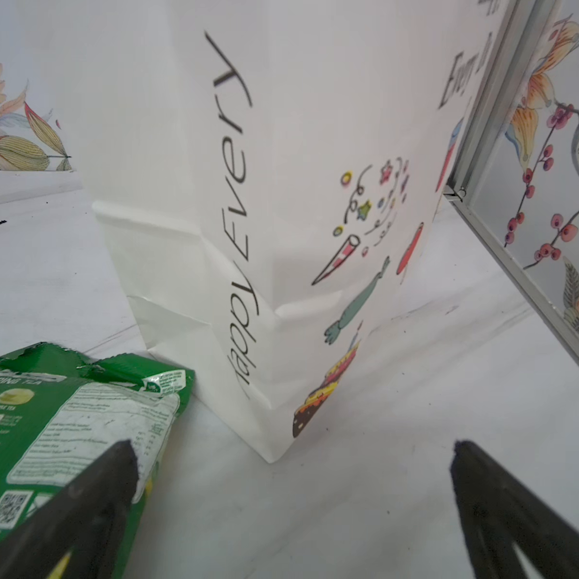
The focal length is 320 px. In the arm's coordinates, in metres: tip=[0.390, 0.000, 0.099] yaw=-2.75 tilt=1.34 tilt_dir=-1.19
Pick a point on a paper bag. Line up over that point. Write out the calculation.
Paper bag: at (262, 125)
Spot straight below the gripper: (279, 543)
Gap right in the image ≈ -0.009 m
Gap up in the image ≈ 0.036 m
Image right, in the arm's axes = (cos(yaw), sin(yaw)) = (cos(-2.75), sin(-2.75)) = (-0.924, -0.382)
Image up, in the arm's axes = (-sin(yaw), cos(yaw)) = (0.382, -0.924)
Move = gap right × image right + gap up × image up = -0.009 × (-0.924, -0.382) + 0.036 × (0.382, -0.924) = (0.022, -0.030) m
Goal = tip + move = (0.390, 0.000) + (0.022, -0.030) = (0.412, -0.030) m
Distance to move = √(0.022² + (-0.030)²) = 0.037 m
Already lined up (within 0.02 m)? 0.037 ≥ 0.02, so no
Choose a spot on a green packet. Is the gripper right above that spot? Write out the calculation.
Green packet: at (50, 405)
Spot straight below the gripper: (279, 543)
Gap right in the image ≈ -0.121 m
Gap up in the image ≈ 0.048 m
Image right, in the arm's axes = (cos(yaw), sin(yaw)) = (cos(-2.75), sin(-2.75)) = (-0.924, -0.382)
Image up, in the arm's axes = (-sin(yaw), cos(yaw)) = (0.382, -0.924)
Move = gap right × image right + gap up × image up = -0.121 × (-0.924, -0.382) + 0.048 × (0.382, -0.924) = (0.130, 0.002) m
Goal = tip + move = (0.390, 0.000) + (0.130, 0.002) = (0.520, 0.002) m
Distance to move = √(0.130² + 0.002²) = 0.130 m
Lined up (within 0.02 m)? 0.130 ≥ 0.02, so no
